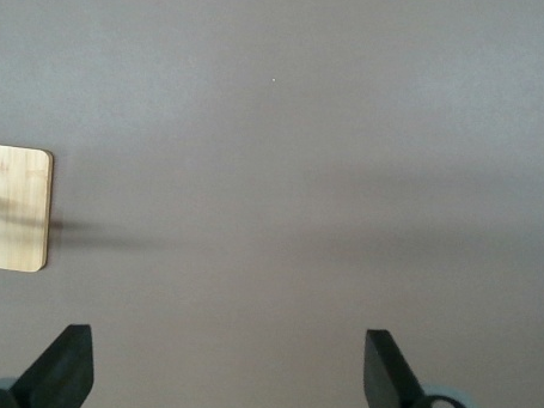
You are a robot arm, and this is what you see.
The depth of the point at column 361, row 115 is 59.4 centimetres.
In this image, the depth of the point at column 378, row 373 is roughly 13.9 centimetres.
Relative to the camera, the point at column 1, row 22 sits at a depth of 55.5 centimetres.
